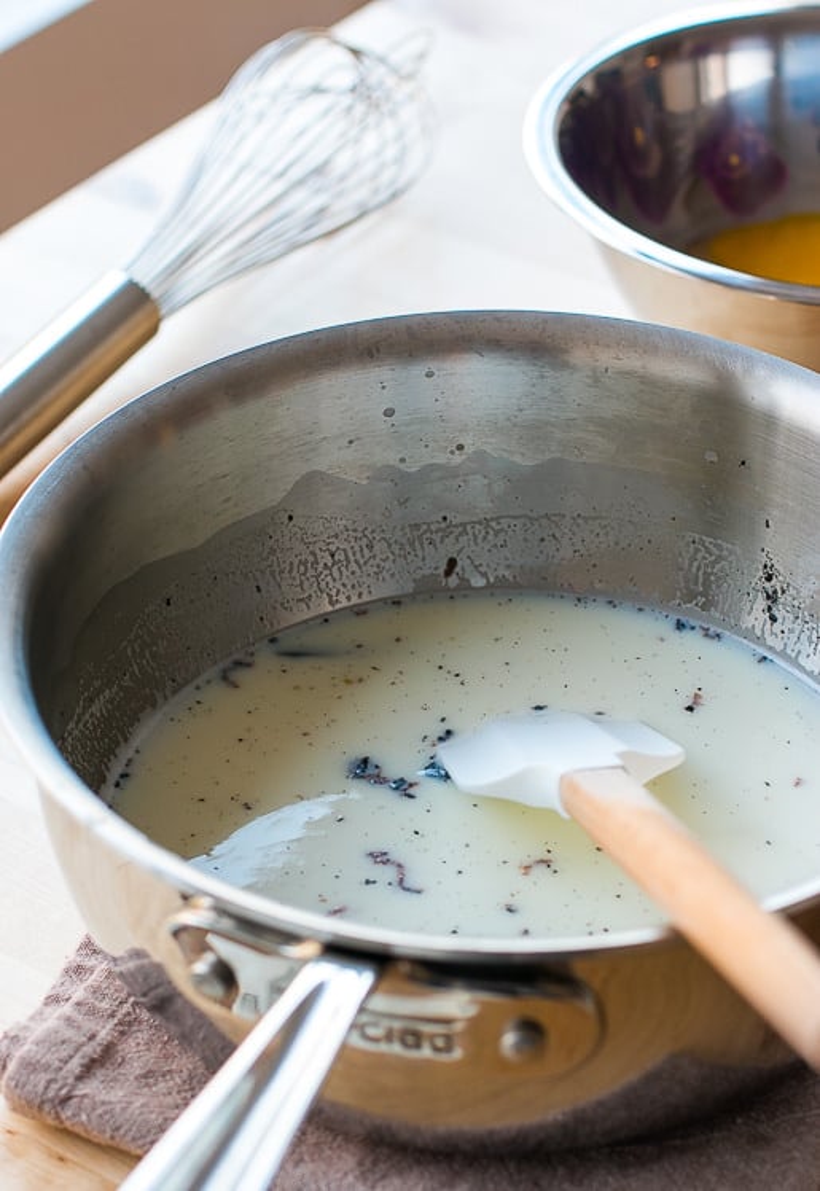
Query: Does the camera see the spatula head from a shorter distance than the whisk wire loop?
Result: Yes.
Query: Say the depth of the surface at column 96, row 347. Measure in centimeters. Just the number.
Result: 75.8
Query: How far away from the viewer does the surface at column 389, row 951 sit in centimeters? Just the number.
Result: 49.4
Query: The surface at column 408, row 720 or the surface at column 478, row 250, farther from camera?
Result: surface at column 478, row 250
Query: dist the spatula head near column 551, row 755 to the whisk wire loop near column 288, row 160 in centimeters? Just the number.
Result: 34.3
Query: Checking: how far is the surface at column 478, row 250 from the surface at column 389, row 951 in centimeters? Just the number.
Result: 38.9
